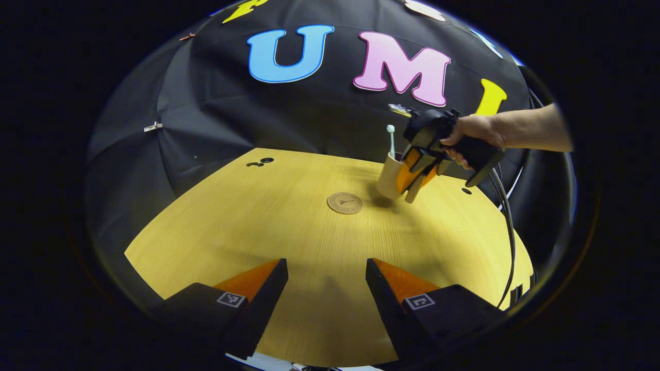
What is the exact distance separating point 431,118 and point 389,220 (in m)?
0.259

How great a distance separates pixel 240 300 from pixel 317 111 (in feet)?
2.050

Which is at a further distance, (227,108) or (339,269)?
(227,108)

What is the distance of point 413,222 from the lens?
0.351 meters

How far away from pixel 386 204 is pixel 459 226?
232 mm

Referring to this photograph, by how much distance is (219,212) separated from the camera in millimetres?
316

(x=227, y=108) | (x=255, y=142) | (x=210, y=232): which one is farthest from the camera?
(x=255, y=142)

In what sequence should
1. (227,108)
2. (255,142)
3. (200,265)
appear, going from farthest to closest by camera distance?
(255,142)
(227,108)
(200,265)

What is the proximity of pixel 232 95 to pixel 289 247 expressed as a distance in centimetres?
66.0

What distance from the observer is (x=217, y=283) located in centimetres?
17.2

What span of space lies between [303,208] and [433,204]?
38.3 centimetres

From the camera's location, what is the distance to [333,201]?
40.3cm

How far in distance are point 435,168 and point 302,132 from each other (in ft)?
1.660

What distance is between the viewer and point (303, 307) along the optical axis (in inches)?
6.66

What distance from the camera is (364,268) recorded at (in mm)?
238

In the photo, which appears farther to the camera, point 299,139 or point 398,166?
point 299,139

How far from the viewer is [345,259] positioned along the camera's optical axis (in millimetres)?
254

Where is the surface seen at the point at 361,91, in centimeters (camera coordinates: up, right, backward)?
(38.2, 11.0, -47.0)

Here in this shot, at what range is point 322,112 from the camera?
54.5 cm

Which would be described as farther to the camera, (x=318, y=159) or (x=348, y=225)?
(x=318, y=159)

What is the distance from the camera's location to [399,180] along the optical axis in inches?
13.06

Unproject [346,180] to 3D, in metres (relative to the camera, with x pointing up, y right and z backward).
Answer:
(0.034, 0.055, -0.514)

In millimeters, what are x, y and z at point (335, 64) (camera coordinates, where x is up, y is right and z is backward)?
(475, 21, -401)
